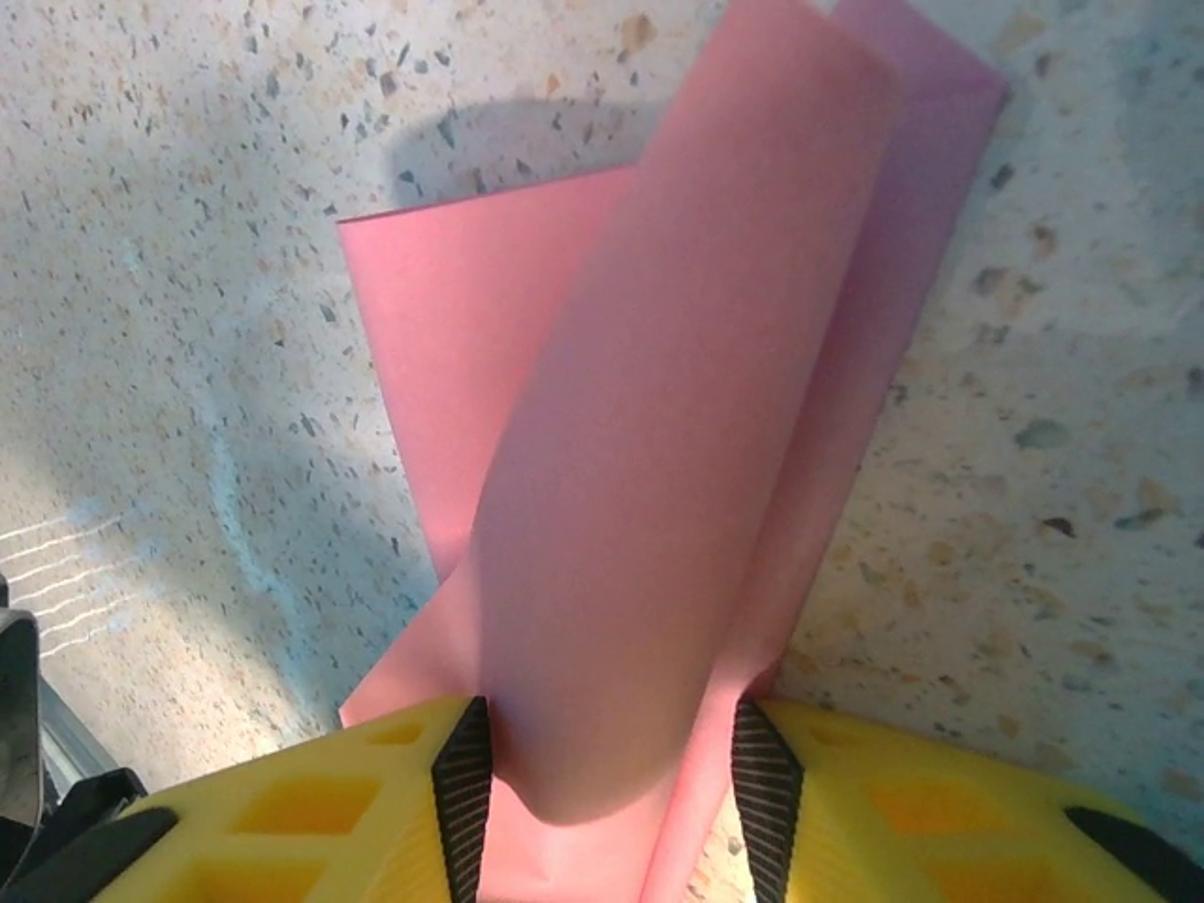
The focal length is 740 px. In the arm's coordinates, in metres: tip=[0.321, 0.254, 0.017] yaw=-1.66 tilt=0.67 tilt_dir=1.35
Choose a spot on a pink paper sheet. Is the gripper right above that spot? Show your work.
Pink paper sheet: pixel (629, 512)
Going straight down, the gripper lands at: (615, 732)
Error right in the image ≈ 0.005 m
Error up in the image ≈ 0.034 m
Image right, in the arm's axes = (cos(yaw), sin(yaw)) = (cos(-1.66), sin(-1.66)) = (-0.089, -0.996)
Image up, in the arm's axes = (-sin(yaw), cos(yaw)) = (0.996, -0.089)
Move = error right * image right + error up * image up = 0.005 * (-0.089, -0.996) + 0.034 * (0.996, -0.089) = (0.033, -0.008) m
New position = tip + move = (0.321, 0.254) + (0.033, -0.008) = (0.354, 0.246) m
Length of the move = sqrt(0.033^2 + (-0.008)^2) = 0.034 m
Lined up (within 0.02 m)? 0.034 >= 0.02, so no
